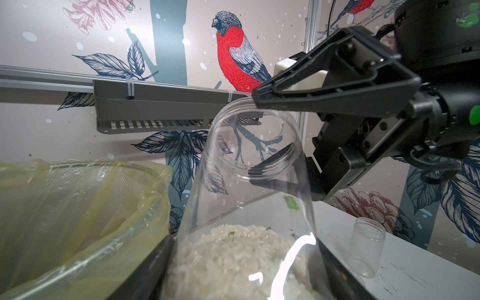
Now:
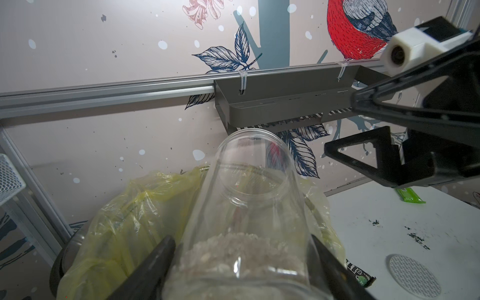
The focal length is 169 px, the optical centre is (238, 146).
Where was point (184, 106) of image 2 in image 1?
[58, 107]
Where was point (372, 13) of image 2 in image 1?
[252, 62]
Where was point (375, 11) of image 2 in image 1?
[254, 61]
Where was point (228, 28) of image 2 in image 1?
[120, 41]
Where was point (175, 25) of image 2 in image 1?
[51, 22]
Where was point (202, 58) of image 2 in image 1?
[86, 61]
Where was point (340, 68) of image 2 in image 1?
[228, 94]
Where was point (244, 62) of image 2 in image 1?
[139, 75]
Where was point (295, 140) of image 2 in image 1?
[198, 156]
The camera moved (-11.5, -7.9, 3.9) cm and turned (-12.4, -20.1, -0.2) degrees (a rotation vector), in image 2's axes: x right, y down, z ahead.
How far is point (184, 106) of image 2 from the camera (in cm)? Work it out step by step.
In image 1: (58, 107)
Lens distortion: small
With the camera's turn undone = (58, 107) rotated by (12.4, 20.1, 0.2) degrees = (146, 80)
Disparity in x = 146 - 184 = -38 px
Pixels from centre = 146 - 238 = -92 px
Depth = (focal length · move right - pixels from centre · move ahead) / disparity = (169 · (-11.5) - (-92) · 3.9) / (-38) = (-1943.5 - (-358.8)) / (-38) = -1584.7 / (-38) = 41.7 cm
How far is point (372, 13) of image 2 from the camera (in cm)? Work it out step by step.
In image 1: (252, 62)
Lens distortion: small, but non-square pixels can throw off triangulation
Depth ≈ 47.5 cm
